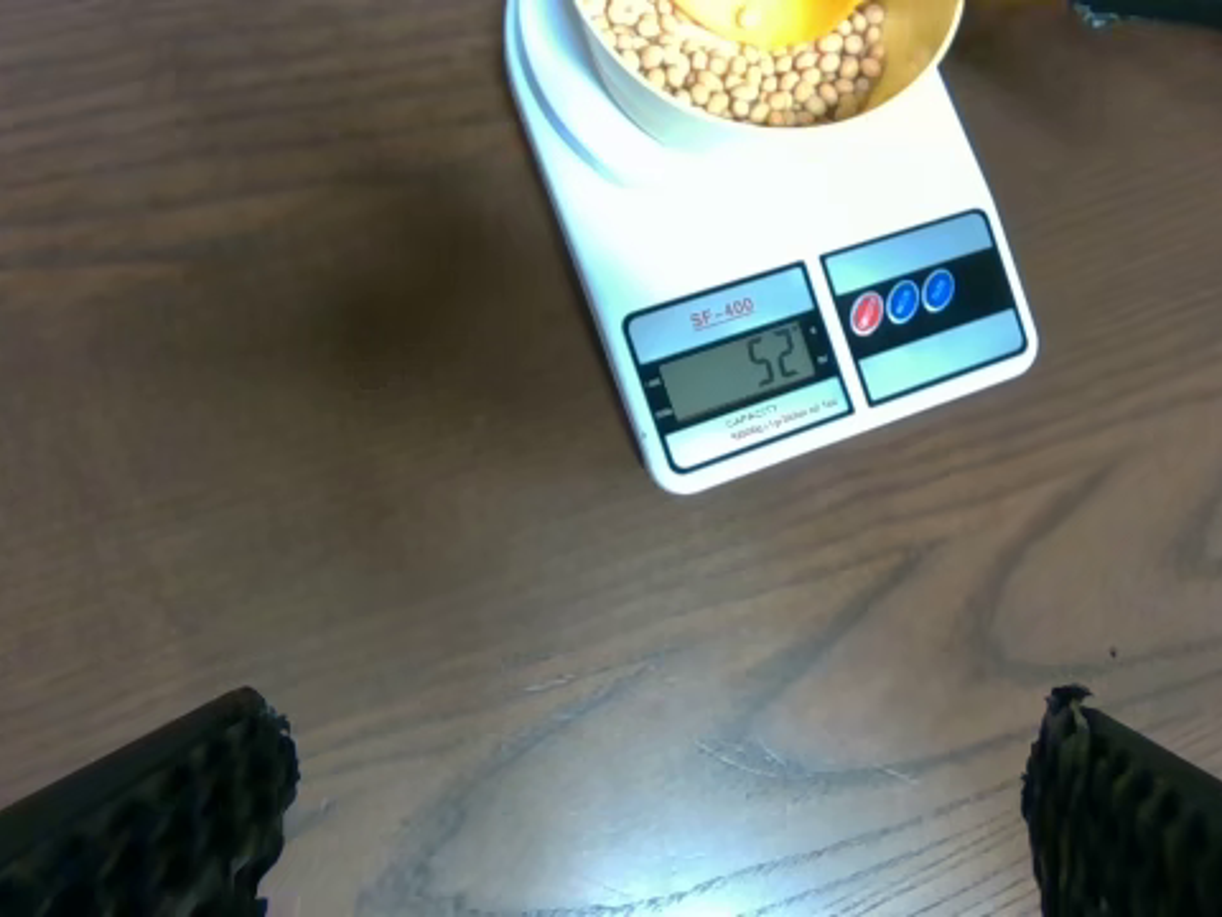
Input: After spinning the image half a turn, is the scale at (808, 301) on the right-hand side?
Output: No
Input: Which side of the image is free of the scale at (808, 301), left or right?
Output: Left
